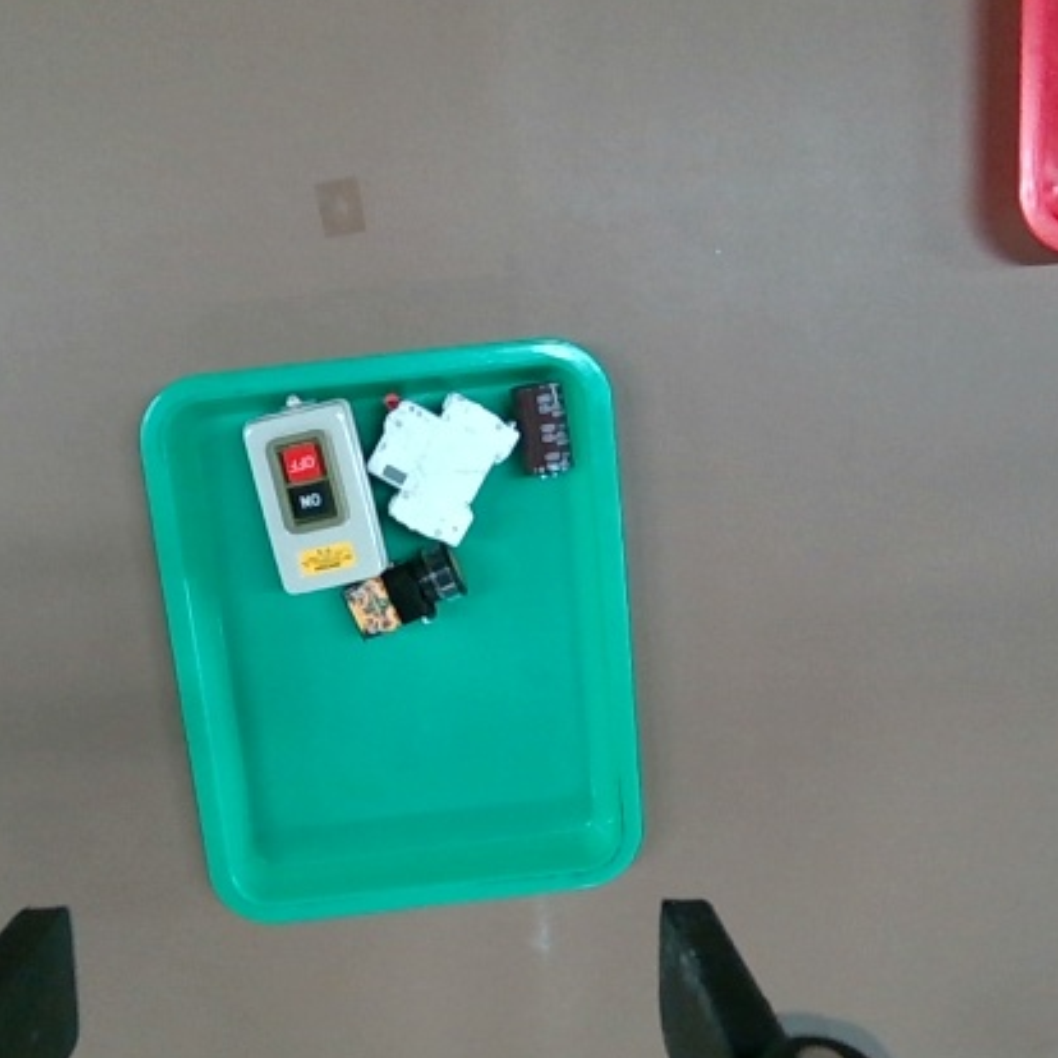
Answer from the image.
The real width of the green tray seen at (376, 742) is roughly 0.264m.
